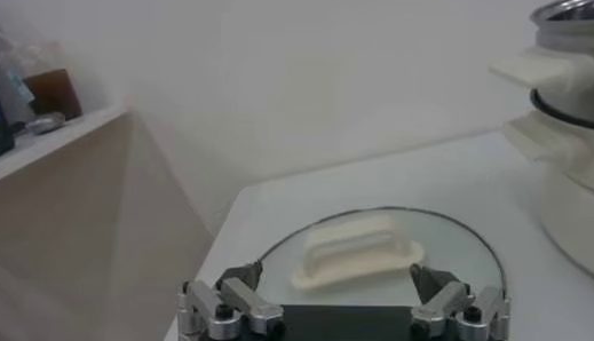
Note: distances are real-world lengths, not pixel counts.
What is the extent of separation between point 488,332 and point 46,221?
925 millimetres

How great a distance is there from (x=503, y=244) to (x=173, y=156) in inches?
23.07

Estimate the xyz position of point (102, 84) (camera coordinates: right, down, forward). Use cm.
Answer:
(-34.4, -15.3, 69.6)

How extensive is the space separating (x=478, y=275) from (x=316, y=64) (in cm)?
42.3

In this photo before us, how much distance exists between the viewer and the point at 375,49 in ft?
2.007

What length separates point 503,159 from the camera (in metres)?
0.533

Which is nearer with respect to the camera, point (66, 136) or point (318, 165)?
point (66, 136)

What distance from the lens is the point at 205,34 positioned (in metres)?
0.639

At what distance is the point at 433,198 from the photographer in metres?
0.492

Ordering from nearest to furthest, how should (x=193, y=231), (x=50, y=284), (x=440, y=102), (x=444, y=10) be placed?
1. (x=444, y=10)
2. (x=440, y=102)
3. (x=193, y=231)
4. (x=50, y=284)

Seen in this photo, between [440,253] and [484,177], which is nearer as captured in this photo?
[440,253]

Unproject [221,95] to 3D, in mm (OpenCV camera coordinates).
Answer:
(-131, -131, 677)

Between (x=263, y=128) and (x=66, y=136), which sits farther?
(x=263, y=128)

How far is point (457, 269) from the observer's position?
1.173 feet

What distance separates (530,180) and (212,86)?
0.517 meters

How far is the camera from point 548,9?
0.340 m

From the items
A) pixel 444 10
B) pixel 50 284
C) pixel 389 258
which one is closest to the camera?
pixel 389 258

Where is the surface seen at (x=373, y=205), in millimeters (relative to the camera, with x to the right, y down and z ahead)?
(108, 49, 522)

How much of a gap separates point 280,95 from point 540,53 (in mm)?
441

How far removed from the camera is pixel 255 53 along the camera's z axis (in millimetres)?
639

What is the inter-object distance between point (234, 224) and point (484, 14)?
1.668ft

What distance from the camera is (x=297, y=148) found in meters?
0.697

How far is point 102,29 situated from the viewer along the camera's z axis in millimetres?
657
